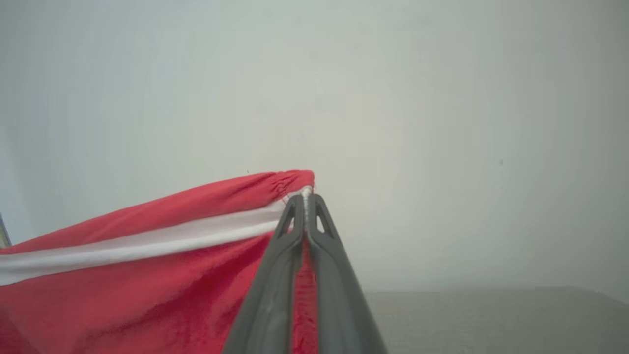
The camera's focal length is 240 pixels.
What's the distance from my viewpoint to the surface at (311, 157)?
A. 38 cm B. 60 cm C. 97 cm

B.

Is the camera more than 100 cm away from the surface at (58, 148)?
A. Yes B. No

B.

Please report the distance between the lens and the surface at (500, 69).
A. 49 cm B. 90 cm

A.

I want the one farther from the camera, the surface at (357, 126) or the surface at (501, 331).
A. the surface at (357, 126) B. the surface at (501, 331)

A.

